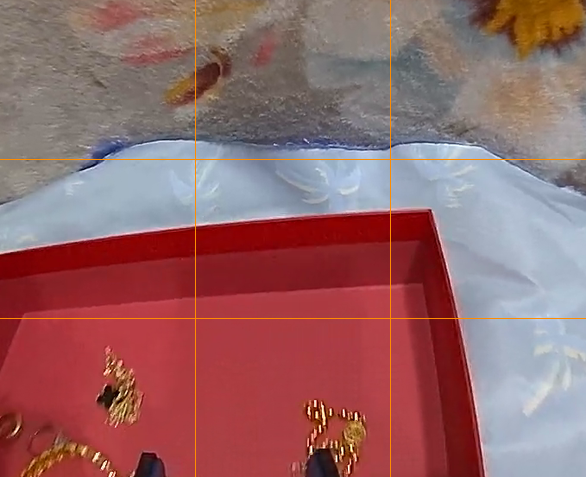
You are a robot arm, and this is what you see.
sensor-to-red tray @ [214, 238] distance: 25.5 centimeters.
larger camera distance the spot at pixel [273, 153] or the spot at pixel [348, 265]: The spot at pixel [273, 153].
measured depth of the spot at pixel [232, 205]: 32.5 centimeters.
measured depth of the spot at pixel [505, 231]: 26.1 centimeters.
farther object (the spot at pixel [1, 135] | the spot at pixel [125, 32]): The spot at pixel [1, 135].
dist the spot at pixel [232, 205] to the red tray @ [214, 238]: 7.2 centimeters.
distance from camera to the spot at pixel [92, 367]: 25.7 centimeters.
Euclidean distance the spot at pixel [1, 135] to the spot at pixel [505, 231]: 35.6 centimeters.
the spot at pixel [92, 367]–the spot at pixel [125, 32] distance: 19.4 centimeters.
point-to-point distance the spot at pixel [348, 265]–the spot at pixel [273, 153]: 8.8 centimeters.
